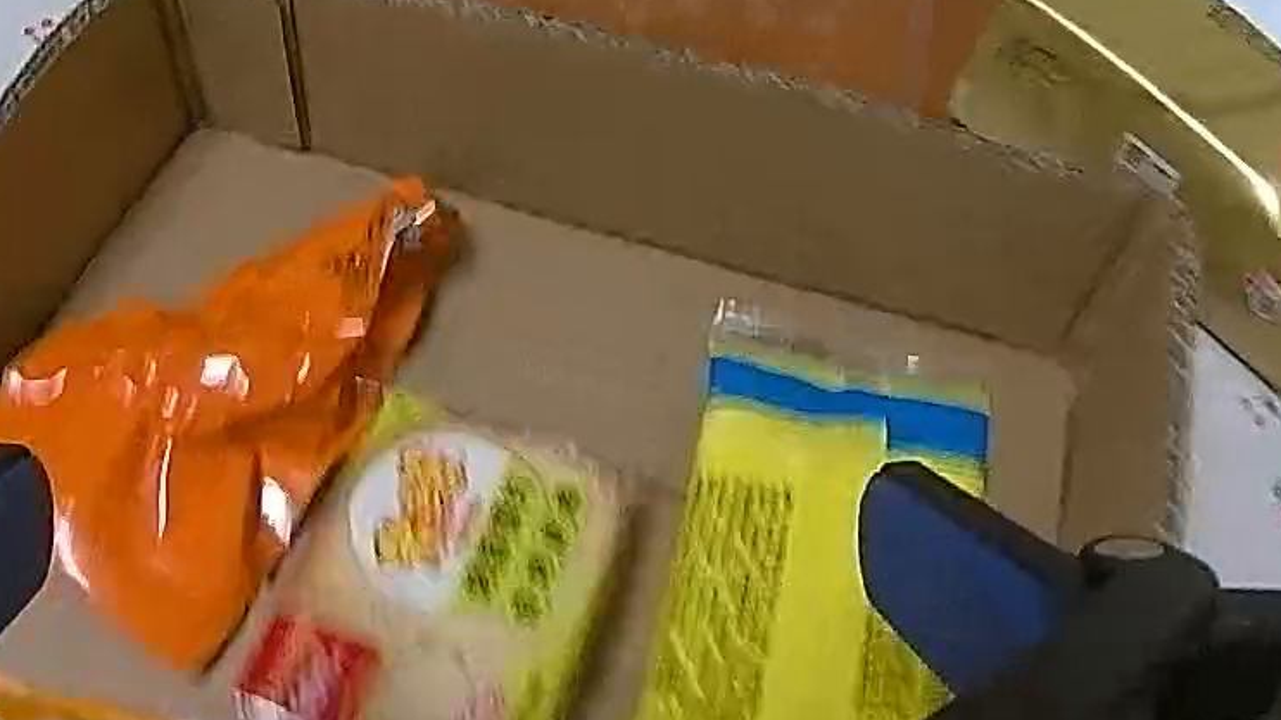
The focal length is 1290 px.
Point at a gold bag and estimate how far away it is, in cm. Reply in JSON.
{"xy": [1231, 161], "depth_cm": 28.2}
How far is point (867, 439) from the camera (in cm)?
27.2
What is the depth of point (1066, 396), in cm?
29.0
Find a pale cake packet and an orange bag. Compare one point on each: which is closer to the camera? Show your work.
Pale cake packet: at (489, 575), depth ≈ 24.1 cm
Orange bag: at (195, 420), depth ≈ 26.9 cm
Compare the depths: 24.1 < 26.9
Answer: pale cake packet
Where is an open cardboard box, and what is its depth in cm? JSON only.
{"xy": [679, 109], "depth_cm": 29.1}
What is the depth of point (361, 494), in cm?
25.4
